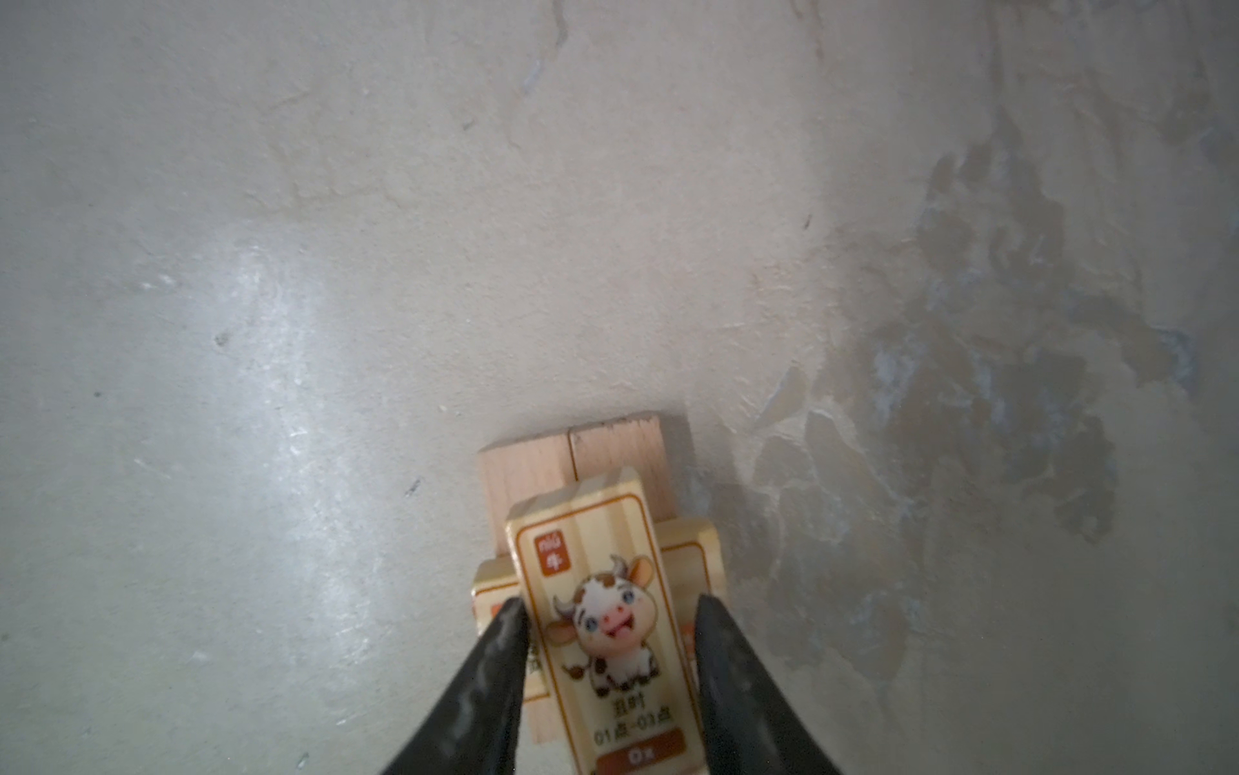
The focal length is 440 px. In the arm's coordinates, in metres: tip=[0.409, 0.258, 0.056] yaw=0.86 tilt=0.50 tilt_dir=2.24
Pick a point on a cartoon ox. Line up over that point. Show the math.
Cartoon ox: pixel (615, 624)
Going straight down, the gripper lands at: (607, 630)
Gap right in the image ≈ 0.002 m
Gap up in the image ≈ 0.004 m
Image right, in the arm's axes = (cos(yaw), sin(yaw)) = (cos(0.86), sin(0.86)) = (0.652, 0.758)
Image up, in the arm's axes = (-sin(yaw), cos(yaw)) = (-0.758, 0.652)
Move = gap right × image right + gap up × image up = 0.002 × (0.652, 0.758) + 0.004 × (-0.758, 0.652) = (-0.002, 0.004) m
Goal = tip + move = (0.409, 0.258) + (-0.002, 0.004) = (0.407, 0.262) m
Length of the move = √((-0.002)² + 0.004²) = 0.004 m
Lined up before the move (within 0.02 m)? 0.004 < 0.02, so yes
